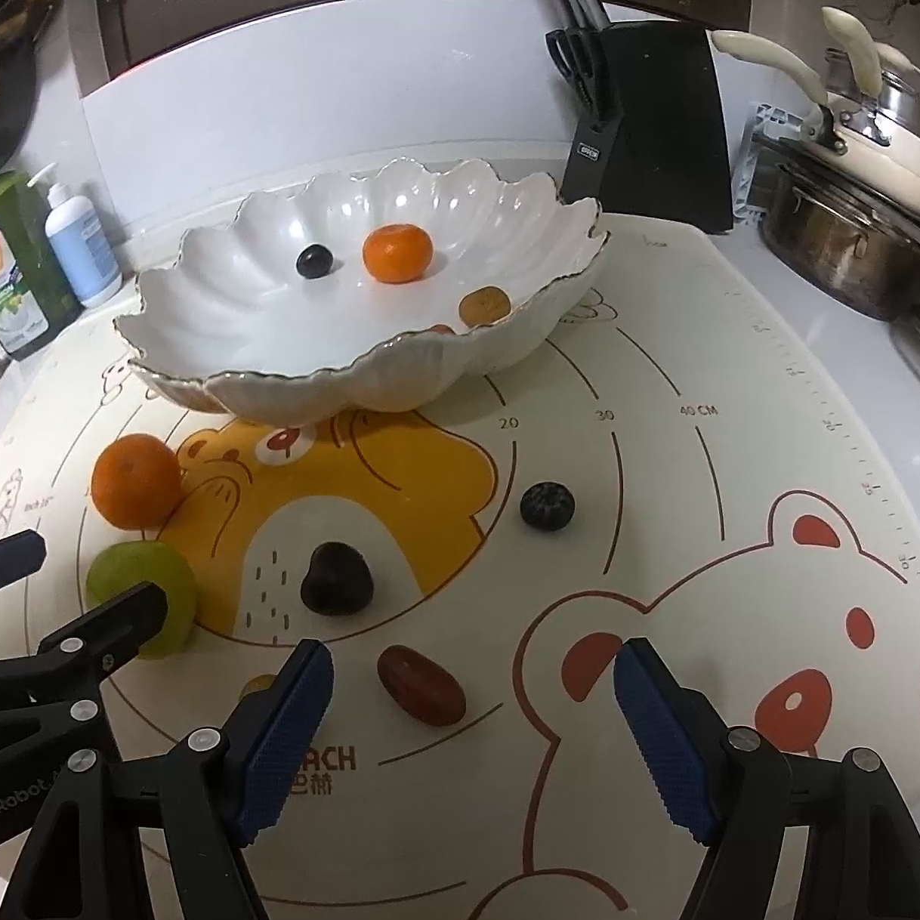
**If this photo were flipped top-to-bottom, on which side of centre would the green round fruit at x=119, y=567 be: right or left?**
Left

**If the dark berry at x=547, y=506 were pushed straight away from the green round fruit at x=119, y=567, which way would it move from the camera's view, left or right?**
Right

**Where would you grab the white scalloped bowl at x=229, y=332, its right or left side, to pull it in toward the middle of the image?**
Right

